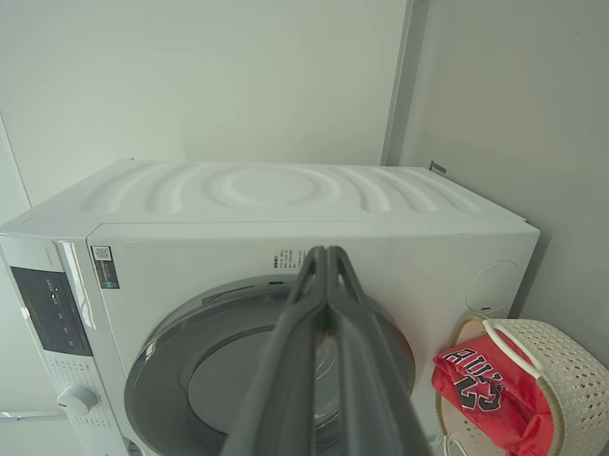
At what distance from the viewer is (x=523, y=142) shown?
39.0cm

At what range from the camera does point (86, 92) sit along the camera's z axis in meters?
0.570

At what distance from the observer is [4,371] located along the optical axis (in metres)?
0.800

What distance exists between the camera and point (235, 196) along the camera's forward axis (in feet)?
1.231

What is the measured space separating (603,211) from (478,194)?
18.1cm

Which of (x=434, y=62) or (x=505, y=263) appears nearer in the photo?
(x=505, y=263)

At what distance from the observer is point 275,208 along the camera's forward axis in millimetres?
349

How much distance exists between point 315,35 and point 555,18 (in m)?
0.397

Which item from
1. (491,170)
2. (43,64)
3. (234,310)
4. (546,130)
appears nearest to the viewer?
(234,310)

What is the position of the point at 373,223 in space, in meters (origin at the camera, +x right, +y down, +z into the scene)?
(0.074, -0.004, 0.331)

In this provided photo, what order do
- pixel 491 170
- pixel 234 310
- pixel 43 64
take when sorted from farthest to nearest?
1. pixel 43 64
2. pixel 491 170
3. pixel 234 310

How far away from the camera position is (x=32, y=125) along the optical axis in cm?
57.6

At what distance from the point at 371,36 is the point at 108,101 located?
0.523 m

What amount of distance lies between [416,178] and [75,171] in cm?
64.7

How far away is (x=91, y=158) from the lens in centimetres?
61.9

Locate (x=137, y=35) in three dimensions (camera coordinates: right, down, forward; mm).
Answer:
(-295, -340, 547)

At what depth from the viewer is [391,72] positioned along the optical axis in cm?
65.6

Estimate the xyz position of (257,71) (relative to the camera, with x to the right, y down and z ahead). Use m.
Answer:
(-0.091, -0.305, 0.607)

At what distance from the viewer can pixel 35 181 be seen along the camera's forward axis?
61.7cm

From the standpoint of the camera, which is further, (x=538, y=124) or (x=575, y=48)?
(x=538, y=124)

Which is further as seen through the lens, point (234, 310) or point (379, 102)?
point (379, 102)

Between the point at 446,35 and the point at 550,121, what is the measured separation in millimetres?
292

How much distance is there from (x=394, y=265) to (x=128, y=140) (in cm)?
56.8
